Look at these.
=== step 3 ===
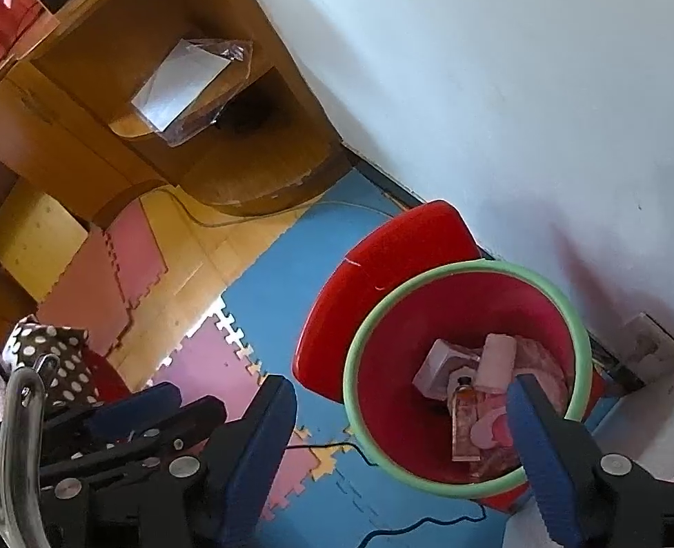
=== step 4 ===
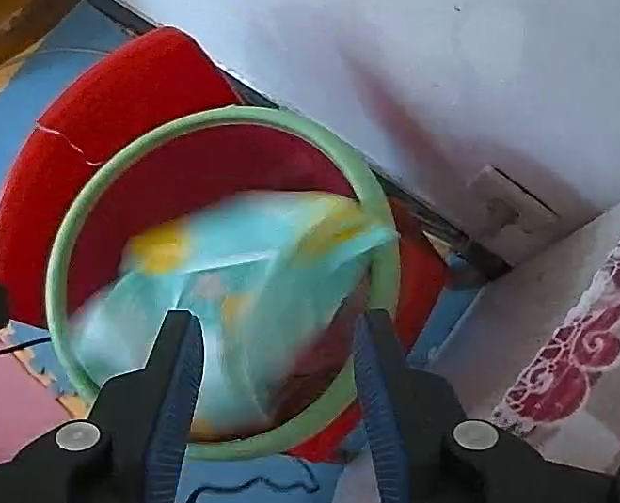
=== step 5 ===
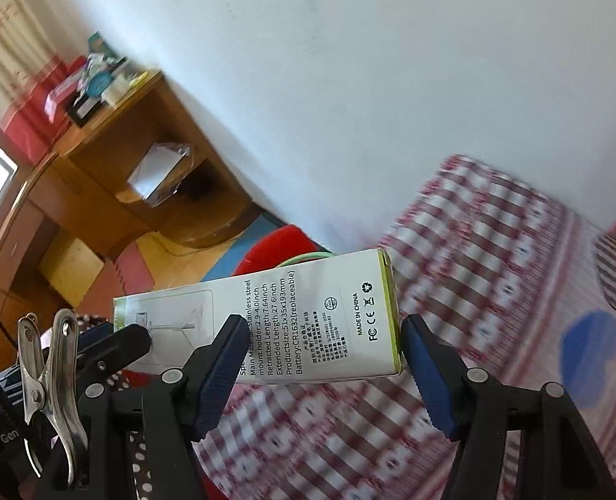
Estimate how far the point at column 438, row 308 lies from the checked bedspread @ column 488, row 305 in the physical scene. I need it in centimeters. 4.2 cm
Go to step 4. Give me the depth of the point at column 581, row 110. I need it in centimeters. Around 32.8 cm.
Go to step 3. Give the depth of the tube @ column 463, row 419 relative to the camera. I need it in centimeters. Maybe 51.1 cm.
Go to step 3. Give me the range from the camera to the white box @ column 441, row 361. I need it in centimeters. Its depth is about 52.7 cm.
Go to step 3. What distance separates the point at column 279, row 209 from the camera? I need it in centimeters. The point at column 279, row 209 sits about 121.6 cm away.
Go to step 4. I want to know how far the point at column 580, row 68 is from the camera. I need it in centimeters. 29.2 cm from the camera.
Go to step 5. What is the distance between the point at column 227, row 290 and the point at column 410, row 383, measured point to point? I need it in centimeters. About 14.3 cm, straight-line.
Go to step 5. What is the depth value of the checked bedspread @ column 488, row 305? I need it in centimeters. Somewhere near 18.6 cm.
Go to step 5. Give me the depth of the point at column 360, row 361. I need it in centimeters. Roughly 10.4 cm from the viewpoint.
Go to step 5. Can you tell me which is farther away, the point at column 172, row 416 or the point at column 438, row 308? The point at column 438, row 308, I'd say.
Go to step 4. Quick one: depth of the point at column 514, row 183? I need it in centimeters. 49.6 cm, roughly.
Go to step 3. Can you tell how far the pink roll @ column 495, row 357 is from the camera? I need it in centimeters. Roughly 52.3 cm from the viewpoint.
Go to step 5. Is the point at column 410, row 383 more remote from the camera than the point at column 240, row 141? nope
